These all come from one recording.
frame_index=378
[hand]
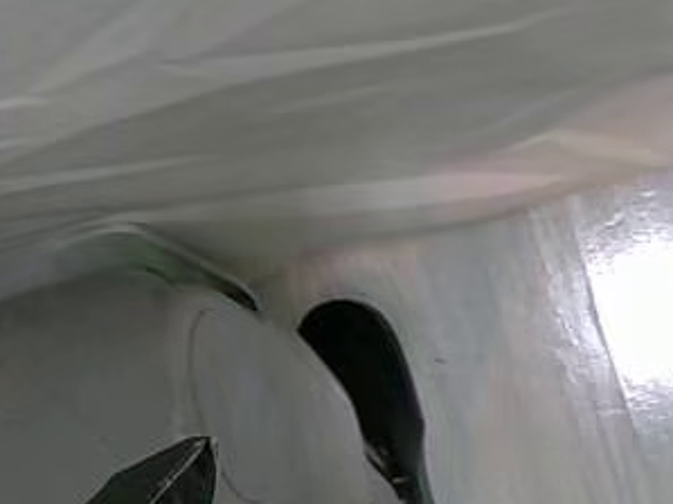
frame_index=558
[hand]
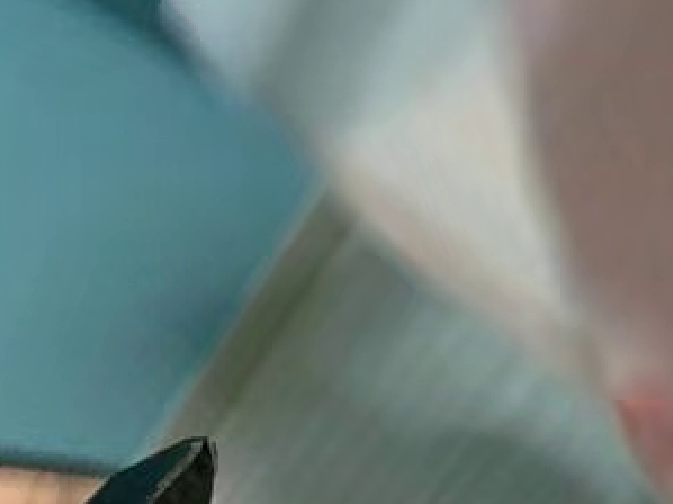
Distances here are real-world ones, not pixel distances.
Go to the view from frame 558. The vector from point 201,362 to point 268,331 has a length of 7.6 cm.
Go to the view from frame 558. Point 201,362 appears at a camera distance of 93.6 cm.
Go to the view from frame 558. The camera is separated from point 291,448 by 95.6 cm.
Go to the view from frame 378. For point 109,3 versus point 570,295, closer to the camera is point 109,3.
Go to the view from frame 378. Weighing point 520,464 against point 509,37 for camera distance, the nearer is point 509,37.
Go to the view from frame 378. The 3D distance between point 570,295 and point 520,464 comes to 11.0 cm.
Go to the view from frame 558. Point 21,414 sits 86.5 cm from the camera.
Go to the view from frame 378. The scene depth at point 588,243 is 55.2 cm.
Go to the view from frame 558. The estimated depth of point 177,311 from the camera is 89.3 cm.
